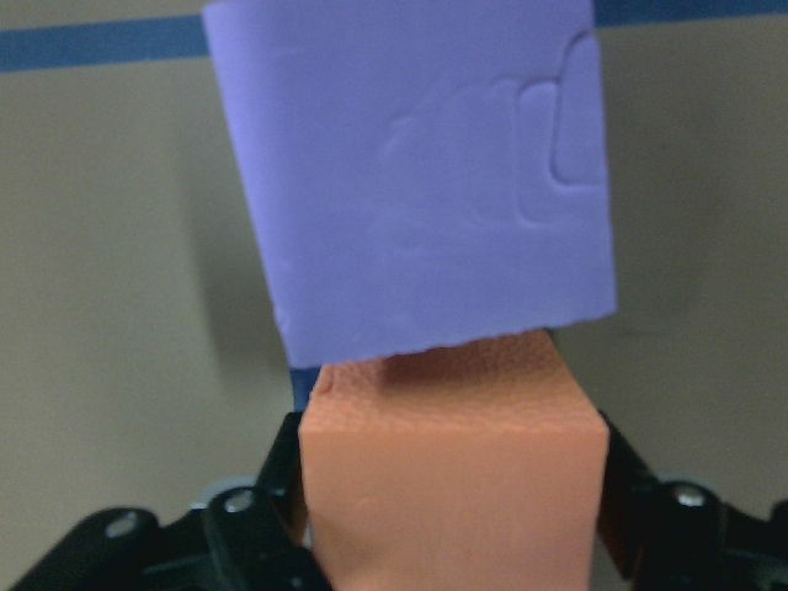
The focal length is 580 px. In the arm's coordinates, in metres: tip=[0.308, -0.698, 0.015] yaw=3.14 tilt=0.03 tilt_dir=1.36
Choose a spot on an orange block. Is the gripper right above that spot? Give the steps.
Orange block: at (450, 494)
Spot straight below the gripper: (445, 433)
Gap right in the picture ~ -0.001 m
Gap up in the picture ~ 0.012 m, ignoring height (the point only appears below the landing spot because of the viewpoint)
Picture right, in the arm's axes = (cos(yaw), sin(yaw)) = (cos(3.14), sin(3.14)) = (-1.000, 0.002)
Picture up, in the arm's axes = (-sin(yaw), cos(yaw)) = (-0.002, -1.000)
Move = gap right * picture right + gap up * picture up = -0.001 * (-1.000, 0.002) + 0.012 * (-0.002, -1.000) = (0.001, -0.012) m
Goal = tip + move = (0.308, -0.698) + (0.001, -0.012) = (0.309, -0.710) m
Distance to move = sqrt(0.001**2 + (-0.012)**2) = 0.012 m
Lined up (within 0.02 m)? 0.012 < 0.02, so yes
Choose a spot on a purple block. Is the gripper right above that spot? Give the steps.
Purple block: at (413, 185)
Spot straight below the gripper: (445, 433)
Gap right in the picture ~ -0.007 m
Gap up in the picture ~ 0.070 m
Picture right, in the arm's axes = (cos(yaw), sin(yaw)) = (cos(3.14), sin(3.14)) = (-1.000, 0.002)
Picture up, in the arm's axes = (-sin(yaw), cos(yaw)) = (-0.002, -1.000)
Move = gap right * picture right + gap up * picture up = -0.007 * (-1.000, 0.002) + 0.070 * (-0.002, -1.000) = (0.007, -0.070) m
Goal = tip + move = (0.308, -0.698) + (0.007, -0.070) = (0.315, -0.768) m
Distance to move = sqrt(0.007**2 + (-0.070)**2) = 0.070 m
Lined up (within 0.02 m)? 0.070 >= 0.02, so no
